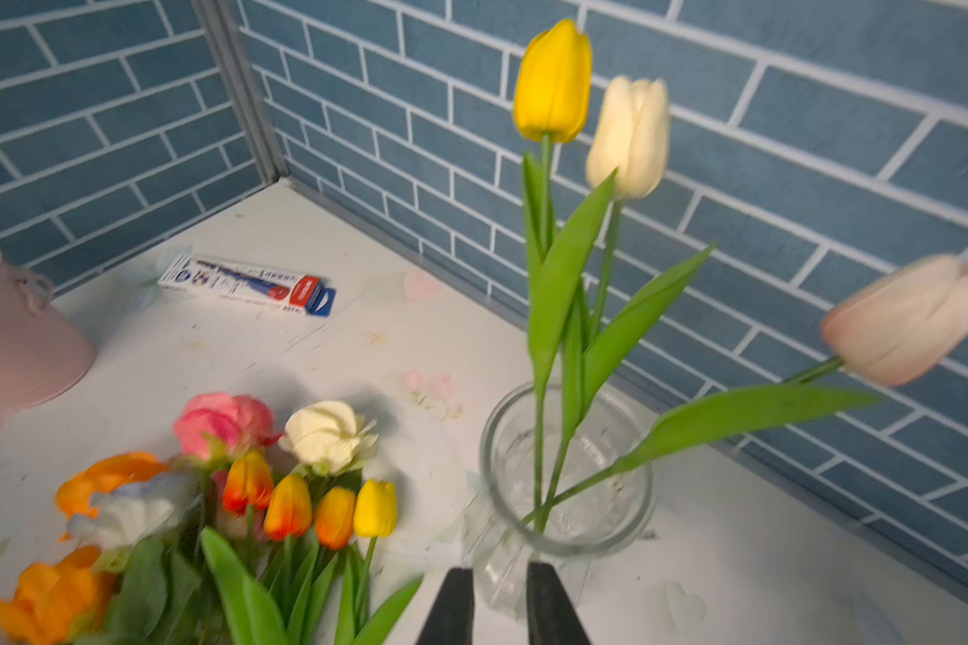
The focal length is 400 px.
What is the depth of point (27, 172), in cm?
44.9
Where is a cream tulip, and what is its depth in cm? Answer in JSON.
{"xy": [904, 321], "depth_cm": 13.5}
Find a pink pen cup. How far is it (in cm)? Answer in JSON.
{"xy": [20, 364], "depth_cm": 37.2}
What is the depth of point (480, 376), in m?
0.466
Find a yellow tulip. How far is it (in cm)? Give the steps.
Location: (553, 85)
Opposite edges: (518, 76), (590, 84)
Span in pixels = sqrt((590 - 518)^2 + (84 - 76)^2) = 72 px
Real span: about 3.0 cm
Depth = focal length * real span / span in pixels = 400 * 3.0 / 72 = 16.7 cm
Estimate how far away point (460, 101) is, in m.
0.404
